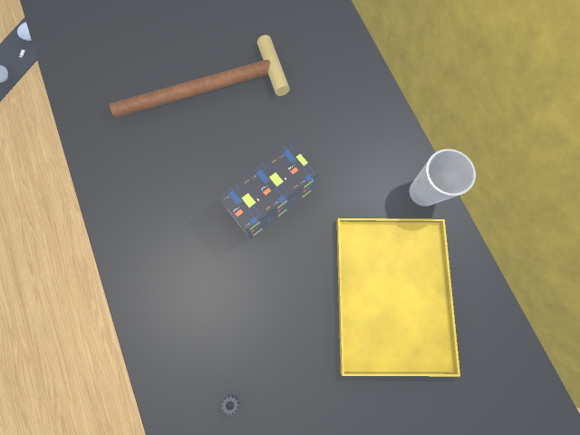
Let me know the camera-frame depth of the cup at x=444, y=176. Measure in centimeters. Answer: 53.8
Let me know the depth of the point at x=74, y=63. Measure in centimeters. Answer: 61.8
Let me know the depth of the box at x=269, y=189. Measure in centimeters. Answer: 48.8
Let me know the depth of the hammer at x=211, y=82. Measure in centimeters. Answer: 58.6
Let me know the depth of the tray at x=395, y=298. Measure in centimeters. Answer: 52.7
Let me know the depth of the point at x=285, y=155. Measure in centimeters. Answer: 50.1
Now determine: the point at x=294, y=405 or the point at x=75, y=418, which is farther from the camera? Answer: point at x=75, y=418
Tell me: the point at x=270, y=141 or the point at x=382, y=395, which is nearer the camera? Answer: point at x=382, y=395
